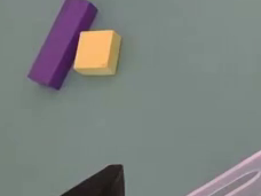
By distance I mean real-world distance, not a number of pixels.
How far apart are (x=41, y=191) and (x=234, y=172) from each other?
0.182 m

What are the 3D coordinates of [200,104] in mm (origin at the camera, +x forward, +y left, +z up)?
(256, -49, -5)

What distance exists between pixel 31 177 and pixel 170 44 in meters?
0.149

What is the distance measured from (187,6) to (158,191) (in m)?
0.142

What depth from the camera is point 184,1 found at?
289 mm

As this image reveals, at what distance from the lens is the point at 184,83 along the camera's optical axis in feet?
0.874

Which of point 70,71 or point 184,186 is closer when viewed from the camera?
point 184,186

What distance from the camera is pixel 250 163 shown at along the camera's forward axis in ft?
0.500

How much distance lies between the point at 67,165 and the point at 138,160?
59mm

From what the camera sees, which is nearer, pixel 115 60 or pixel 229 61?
pixel 229 61

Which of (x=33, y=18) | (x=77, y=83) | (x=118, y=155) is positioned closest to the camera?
(x=118, y=155)

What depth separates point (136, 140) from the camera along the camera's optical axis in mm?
269

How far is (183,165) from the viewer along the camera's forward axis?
247 mm

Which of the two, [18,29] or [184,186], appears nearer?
[184,186]

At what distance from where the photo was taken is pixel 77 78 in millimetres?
311

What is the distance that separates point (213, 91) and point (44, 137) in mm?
141

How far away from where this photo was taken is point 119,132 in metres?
0.278

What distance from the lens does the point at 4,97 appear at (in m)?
0.341

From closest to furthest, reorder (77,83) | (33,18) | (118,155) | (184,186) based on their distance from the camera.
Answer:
(184,186), (118,155), (77,83), (33,18)

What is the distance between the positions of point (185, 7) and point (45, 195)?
0.179m

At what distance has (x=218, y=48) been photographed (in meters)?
0.263

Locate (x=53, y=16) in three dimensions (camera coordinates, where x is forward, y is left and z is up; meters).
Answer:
(0.346, 0.067, 0.072)

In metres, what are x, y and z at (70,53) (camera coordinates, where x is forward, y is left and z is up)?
(0.310, 0.047, 0.036)
